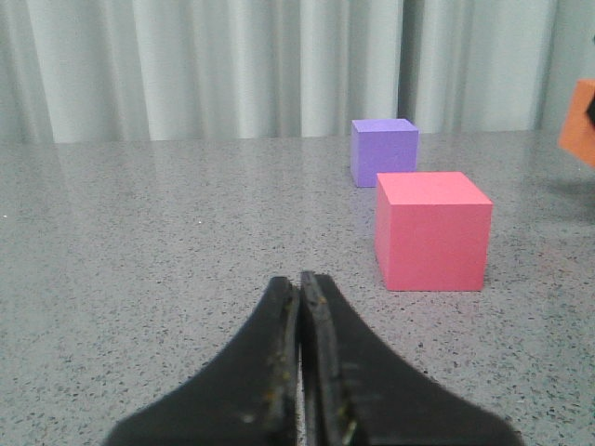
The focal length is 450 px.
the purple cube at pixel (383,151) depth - 47 centimeters
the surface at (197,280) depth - 31 centimeters
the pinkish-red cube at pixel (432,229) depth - 28 centimeters
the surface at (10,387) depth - 22 centimeters
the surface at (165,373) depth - 23 centimeters
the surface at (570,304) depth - 28 centimeters
